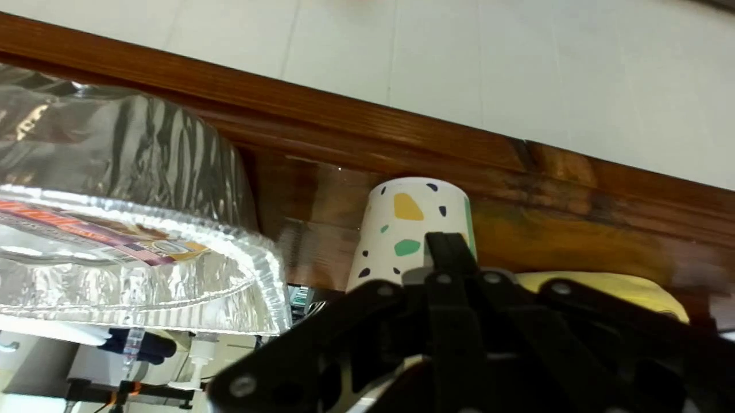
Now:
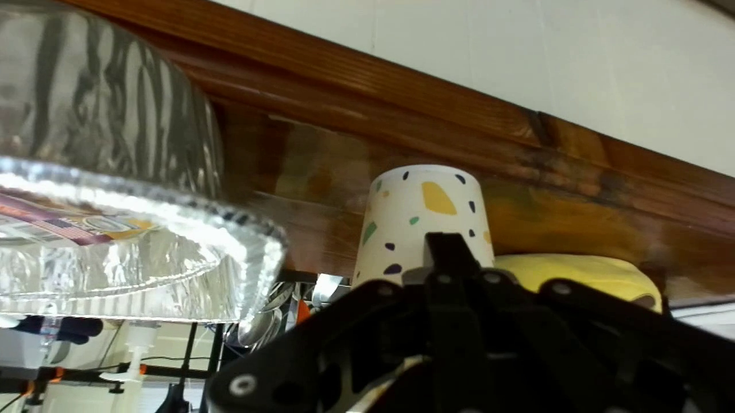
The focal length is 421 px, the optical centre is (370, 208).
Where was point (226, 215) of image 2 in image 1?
[225, 231]
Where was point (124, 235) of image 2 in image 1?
[184, 256]
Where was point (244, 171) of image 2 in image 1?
[274, 201]
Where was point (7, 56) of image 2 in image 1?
[96, 131]
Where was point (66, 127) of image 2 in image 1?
[130, 175]
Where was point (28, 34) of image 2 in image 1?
[110, 114]
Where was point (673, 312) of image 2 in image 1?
[724, 335]
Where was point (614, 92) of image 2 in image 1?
[634, 113]
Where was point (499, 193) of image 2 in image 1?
[493, 213]
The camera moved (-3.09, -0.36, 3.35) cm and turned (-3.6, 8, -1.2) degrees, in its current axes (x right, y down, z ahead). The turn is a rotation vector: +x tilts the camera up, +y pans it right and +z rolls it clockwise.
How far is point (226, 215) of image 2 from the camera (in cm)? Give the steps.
In image 1: (225, 231)
Lens distortion: small
Corrected for the turn = (225, 231) rotated by (3.6, -8, 1.2) degrees = (155, 201)
Shift in x = 155 − 226 = -71 px
Pixels from centre = 155 − 370 = -215 px
Depth = (focal length × move right − pixels from centre × move ahead) / shift = (421 × (-3.09) − (-215) × 3.35) / (-71) = (-1300.89 − (-720.25)) / (-71) = -580.64 / (-71) = 8.2 cm
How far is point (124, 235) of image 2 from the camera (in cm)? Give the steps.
In image 1: (184, 256)
Lens distortion: small
Corrected for the turn = (184, 256) rotated by (3.6, -8, 1.2) degrees = (109, 227)
Shift in x = 109 − 124 = -15 px
Pixels from centre = 109 − 370 = -261 px
Depth = (focal length × move right − pixels from centre × move ahead) / shift = (421 × (-3.09) − (-261) × 3.35) / (-15) = (-1300.89 − (-874.35)) / (-15) = -426.54 / (-15) = 28.4 cm
